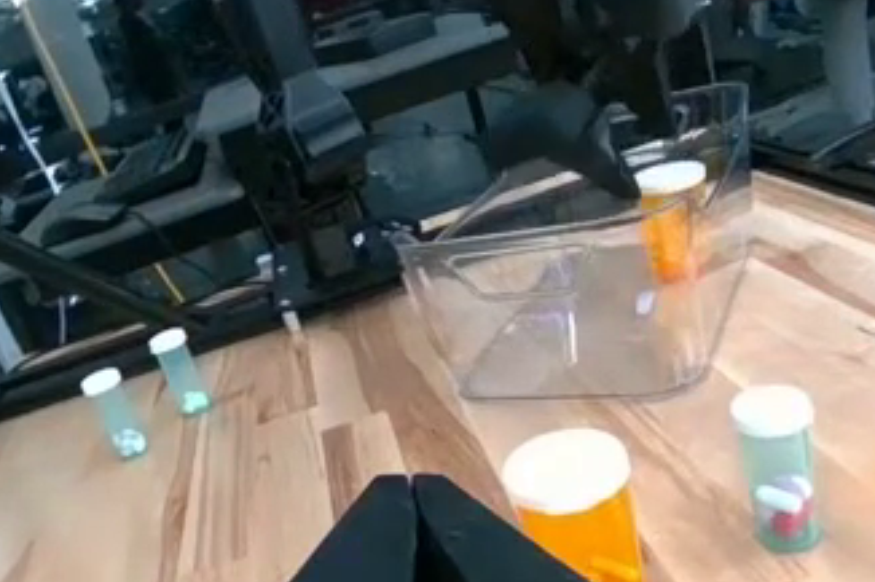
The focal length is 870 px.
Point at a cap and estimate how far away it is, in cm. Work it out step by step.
Location: (567, 468)
Edges: (503, 472), (629, 472)
Span in the image = 629 - 503 = 126 px
True span ≈ 4.6 cm
Distance from the camera = focal length × true span / span in the image = 870 × 4.6 / 126 = 31.8 cm
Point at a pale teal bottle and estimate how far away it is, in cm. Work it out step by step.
Location: (768, 409)
Edges: (769, 386), (782, 552)
Span in the image = √((782 - 769)² + (552 - 386)²) = 167 px
True span ≈ 6.6 cm
Distance from the camera = focal length × true span / span in the image = 870 × 6.6 / 167 = 34.4 cm
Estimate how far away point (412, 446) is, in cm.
50.0
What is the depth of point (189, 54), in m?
3.56
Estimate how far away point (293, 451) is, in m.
0.54
